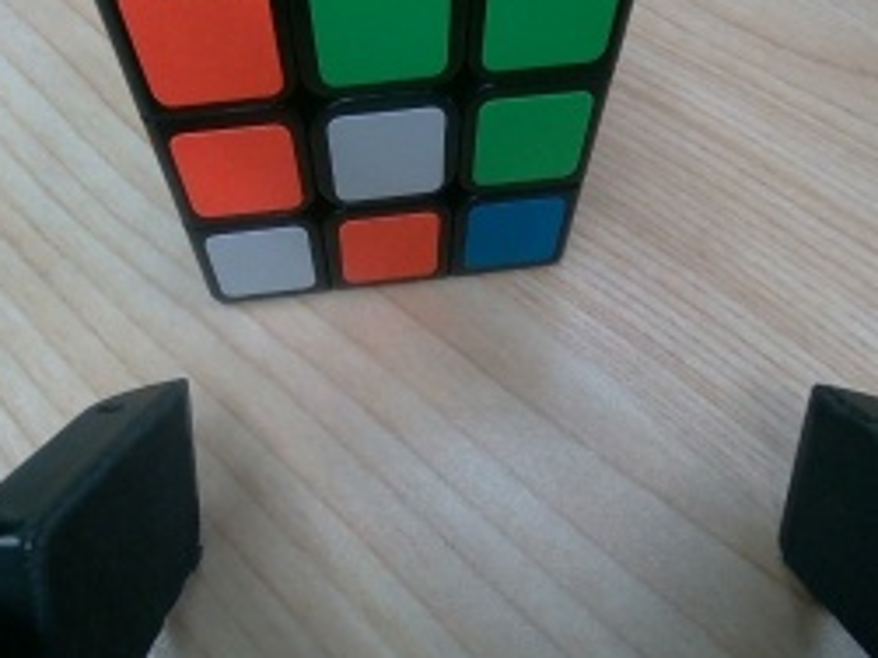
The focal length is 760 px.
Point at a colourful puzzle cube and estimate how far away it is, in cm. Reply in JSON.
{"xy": [376, 124], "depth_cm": 9.1}
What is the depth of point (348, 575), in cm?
9.9
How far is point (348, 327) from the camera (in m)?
0.117
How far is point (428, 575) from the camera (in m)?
0.099
